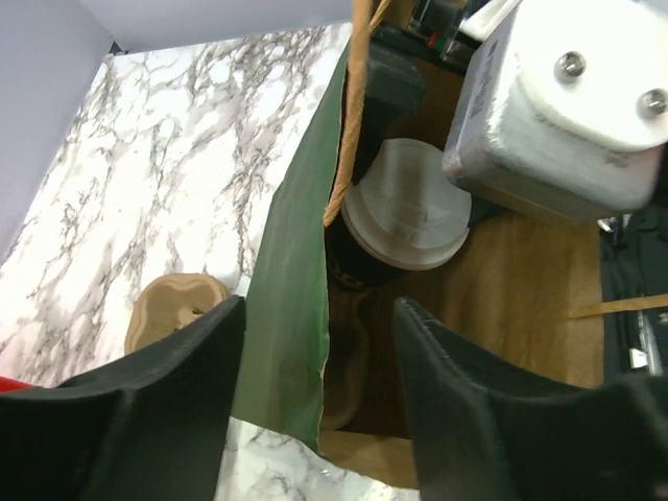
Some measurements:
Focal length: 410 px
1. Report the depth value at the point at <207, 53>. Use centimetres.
67.1 cm.
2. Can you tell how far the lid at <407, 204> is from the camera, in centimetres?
25.3 cm.
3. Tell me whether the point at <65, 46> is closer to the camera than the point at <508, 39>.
No.
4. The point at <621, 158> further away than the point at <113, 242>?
No.
